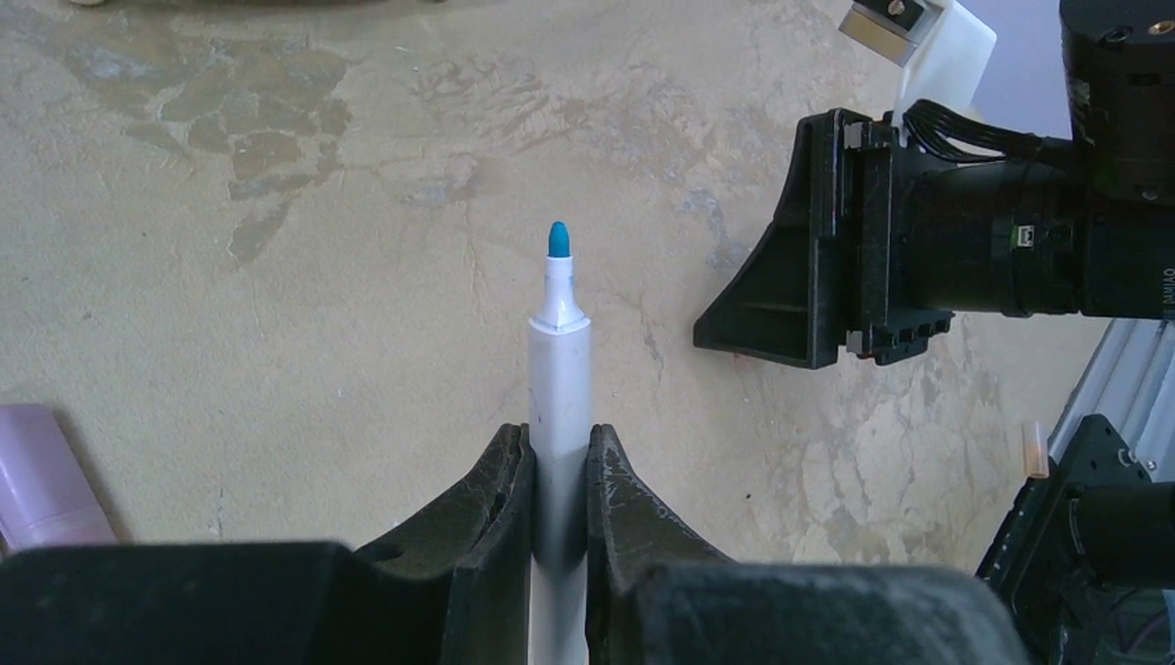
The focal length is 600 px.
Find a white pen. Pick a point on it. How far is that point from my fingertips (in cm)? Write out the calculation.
Where the fingertips would meet: pixel (566, 435), depth ≈ 14.8 cm
White pen: pixel (560, 326), depth ≈ 11.4 cm
Forward = object depth - fingertip depth = 11.4 - 14.8 = -3.4 cm
Right of the fingertips ≈ 0.1 cm
Down from the fingertips ≈ -2.6 cm
Distance = √(forward² + right² + down²) = √((-3.4)² + 0.1² + (-2.6)²) = 4.3 cm
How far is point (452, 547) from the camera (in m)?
0.075
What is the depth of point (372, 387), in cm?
24.8
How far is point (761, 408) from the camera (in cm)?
33.0
